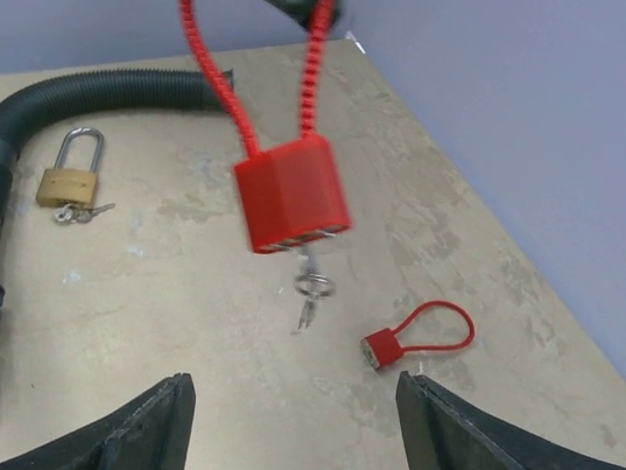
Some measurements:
1. L/R offset to the red lock located at (289, 188) from the tips?
left: 0.003 m
2. Tell me the along-axis distance from the gripper's tips to the red lock located at (289, 188).
0.048 m
